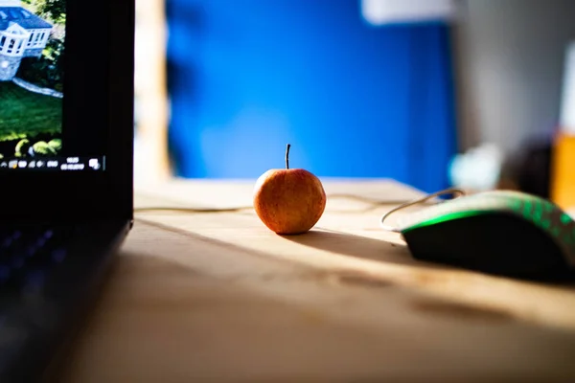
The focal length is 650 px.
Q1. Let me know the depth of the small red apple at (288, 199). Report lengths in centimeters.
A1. ~36.0 centimeters

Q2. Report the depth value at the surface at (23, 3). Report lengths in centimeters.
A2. ~33.3 centimeters

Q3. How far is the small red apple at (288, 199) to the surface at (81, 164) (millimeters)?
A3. ~112 millimeters

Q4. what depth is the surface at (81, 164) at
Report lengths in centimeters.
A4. ~33.9 centimeters

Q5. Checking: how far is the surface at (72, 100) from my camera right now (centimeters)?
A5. ~33.5 centimeters

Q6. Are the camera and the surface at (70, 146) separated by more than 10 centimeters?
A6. yes

